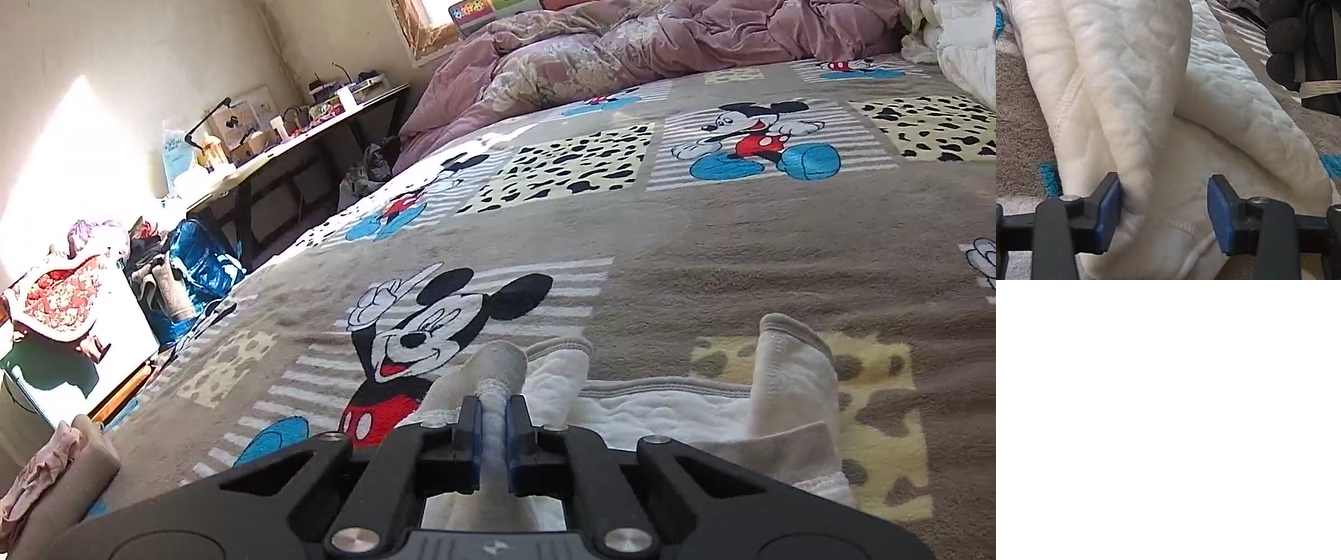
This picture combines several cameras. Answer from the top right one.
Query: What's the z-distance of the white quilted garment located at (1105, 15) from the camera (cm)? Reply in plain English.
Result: The white quilted garment located at (1105, 15) appears at a camera distance of 16.3 cm.
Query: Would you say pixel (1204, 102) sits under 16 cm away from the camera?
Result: no
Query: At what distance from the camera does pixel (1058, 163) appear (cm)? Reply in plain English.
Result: The distance from the camera to pixel (1058, 163) is 16.8 cm.
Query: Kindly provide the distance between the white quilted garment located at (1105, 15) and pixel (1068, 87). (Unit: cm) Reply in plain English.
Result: The straight-line distance between the white quilted garment located at (1105, 15) and pixel (1068, 87) is 4.2 cm.
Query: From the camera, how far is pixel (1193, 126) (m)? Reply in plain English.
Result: The depth of pixel (1193, 126) is 0.227 m.
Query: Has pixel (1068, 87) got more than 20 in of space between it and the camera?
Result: no
